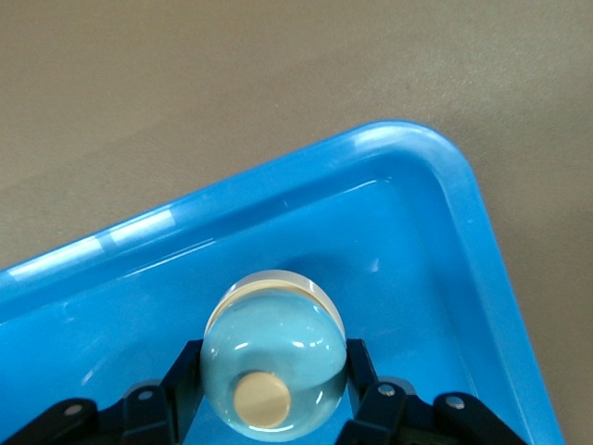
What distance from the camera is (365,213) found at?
17.8cm

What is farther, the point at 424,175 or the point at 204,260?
the point at 204,260

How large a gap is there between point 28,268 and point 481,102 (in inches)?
8.73

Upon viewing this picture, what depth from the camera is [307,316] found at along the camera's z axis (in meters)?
0.130

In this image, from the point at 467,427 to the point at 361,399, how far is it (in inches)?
1.32

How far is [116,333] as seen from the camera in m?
0.194

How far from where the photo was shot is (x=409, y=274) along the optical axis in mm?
181

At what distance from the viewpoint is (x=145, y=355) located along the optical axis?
19.5 centimetres

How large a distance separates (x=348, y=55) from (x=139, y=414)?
16.8 centimetres

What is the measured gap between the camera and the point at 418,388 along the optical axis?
188mm

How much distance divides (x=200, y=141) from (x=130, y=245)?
0.062 m

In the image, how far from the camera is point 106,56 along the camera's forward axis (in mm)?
179

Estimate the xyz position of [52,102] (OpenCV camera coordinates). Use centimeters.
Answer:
(-12.7, -6.3, 18.3)

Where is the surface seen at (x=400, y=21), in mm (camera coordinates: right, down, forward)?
(48, -96, 169)

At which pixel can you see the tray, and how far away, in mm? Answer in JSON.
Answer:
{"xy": [435, 242], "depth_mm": 169}

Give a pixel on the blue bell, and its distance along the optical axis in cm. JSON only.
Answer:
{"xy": [273, 361], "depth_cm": 12.2}

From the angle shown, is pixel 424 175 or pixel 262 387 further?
pixel 424 175

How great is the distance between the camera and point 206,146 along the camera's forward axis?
0.181 metres

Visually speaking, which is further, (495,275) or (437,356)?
(437,356)
